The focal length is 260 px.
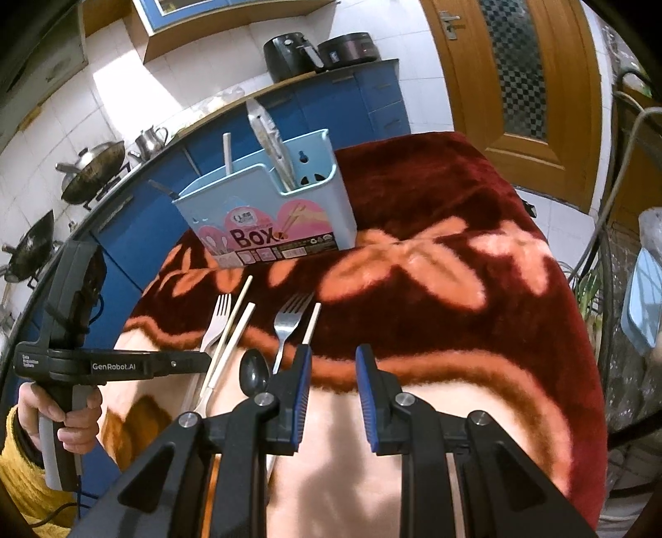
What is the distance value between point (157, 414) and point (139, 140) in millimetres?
1127

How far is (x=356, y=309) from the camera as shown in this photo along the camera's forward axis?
0.196 metres

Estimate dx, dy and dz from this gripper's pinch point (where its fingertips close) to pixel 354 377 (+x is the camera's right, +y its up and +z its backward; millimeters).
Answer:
(14, -22, -29)

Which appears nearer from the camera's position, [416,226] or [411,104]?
[416,226]

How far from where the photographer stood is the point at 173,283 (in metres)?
0.328

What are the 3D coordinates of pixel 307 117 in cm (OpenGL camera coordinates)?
(-9.6, 66.1, -82.9)

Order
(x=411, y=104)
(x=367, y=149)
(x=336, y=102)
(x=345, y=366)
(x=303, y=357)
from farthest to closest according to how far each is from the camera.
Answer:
(x=411, y=104) > (x=336, y=102) > (x=367, y=149) > (x=345, y=366) > (x=303, y=357)

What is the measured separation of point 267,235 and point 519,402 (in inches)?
10.16

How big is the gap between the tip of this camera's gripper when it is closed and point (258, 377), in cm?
7.3

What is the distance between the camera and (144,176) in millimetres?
530

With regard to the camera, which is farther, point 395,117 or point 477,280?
point 395,117

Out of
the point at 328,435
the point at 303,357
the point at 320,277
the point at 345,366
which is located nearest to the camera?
the point at 303,357

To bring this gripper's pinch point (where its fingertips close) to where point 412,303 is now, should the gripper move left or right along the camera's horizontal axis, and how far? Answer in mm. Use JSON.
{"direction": "right", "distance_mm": 59}

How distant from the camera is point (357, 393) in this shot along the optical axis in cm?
15.1

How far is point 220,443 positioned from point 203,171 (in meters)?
0.813

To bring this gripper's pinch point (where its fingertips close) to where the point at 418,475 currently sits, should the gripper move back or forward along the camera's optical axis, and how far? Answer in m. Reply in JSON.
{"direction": "back", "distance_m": 0.082}

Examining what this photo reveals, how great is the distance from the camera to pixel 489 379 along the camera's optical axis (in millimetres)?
124

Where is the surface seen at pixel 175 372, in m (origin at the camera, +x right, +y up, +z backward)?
(-0.127, -0.069, -0.170)

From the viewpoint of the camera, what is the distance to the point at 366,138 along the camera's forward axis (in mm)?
1088

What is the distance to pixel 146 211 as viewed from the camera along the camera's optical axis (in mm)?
576

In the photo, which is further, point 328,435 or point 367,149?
point 367,149

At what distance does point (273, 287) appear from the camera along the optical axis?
0.806 feet

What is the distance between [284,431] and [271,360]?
128 millimetres

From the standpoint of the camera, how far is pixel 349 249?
24.7 cm

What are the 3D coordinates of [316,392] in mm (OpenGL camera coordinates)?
(-10, -70, -160)

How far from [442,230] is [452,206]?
35mm

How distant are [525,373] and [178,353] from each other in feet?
0.842
